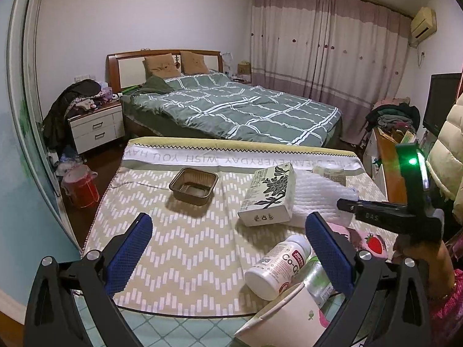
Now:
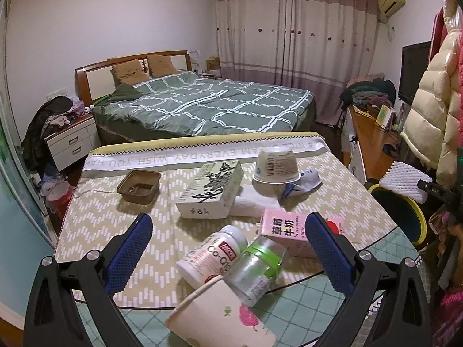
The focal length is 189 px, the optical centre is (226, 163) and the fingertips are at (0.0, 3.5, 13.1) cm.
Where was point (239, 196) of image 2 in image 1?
[295, 205]
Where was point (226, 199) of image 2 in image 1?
[288, 203]
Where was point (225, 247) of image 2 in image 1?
[297, 255]
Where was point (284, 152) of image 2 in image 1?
[338, 170]
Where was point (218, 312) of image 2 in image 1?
[304, 316]
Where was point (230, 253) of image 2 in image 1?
[301, 262]
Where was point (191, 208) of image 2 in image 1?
[255, 216]
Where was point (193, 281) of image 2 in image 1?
[267, 289]
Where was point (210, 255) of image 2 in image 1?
[285, 263]
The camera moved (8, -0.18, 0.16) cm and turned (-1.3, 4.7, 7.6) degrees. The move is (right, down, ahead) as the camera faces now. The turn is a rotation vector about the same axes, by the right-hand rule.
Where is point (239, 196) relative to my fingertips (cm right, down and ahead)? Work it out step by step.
Match in image 1: (295, 205)
Lens distortion: too large to triangulate
Depth: about 29.5 cm
Right of the camera = (x - centre x) * depth / focal length = (239 - 226) * 29.5 / 189 = 2.0 cm
Down from the camera = (y - centre y) * depth / focal length = (196 - 163) * 29.5 / 189 = 5.2 cm
Offset = (right, down, depth) - fingertips = (2.0, 5.2, 29.5) - (0.0, 3.5, 13.1) = (2.0, 1.7, 16.4) cm
Would closing now pinch that exact spot? no
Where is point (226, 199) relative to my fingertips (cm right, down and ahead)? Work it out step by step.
Match in image 1: (288, 203)
Lens distortion: too large to triangulate
Depth: about 26.0 cm
Right of the camera = (x - centre x) * depth / focal length = (226 - 226) * 26.0 / 189 = 0.0 cm
Down from the camera = (y - centre y) * depth / focal length = (199 - 163) * 26.0 / 189 = 5.0 cm
Offset = (right, down, depth) - fingertips = (0.0, 5.0, 26.0) - (0.0, 3.5, 13.1) = (0.0, 1.5, 12.9) cm
Would closing now pinch that exact spot? no
